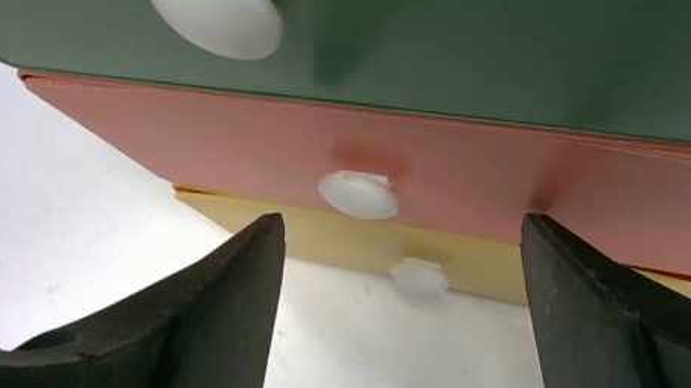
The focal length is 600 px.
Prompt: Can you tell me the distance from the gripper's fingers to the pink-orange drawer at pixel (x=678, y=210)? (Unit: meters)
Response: 0.064 m

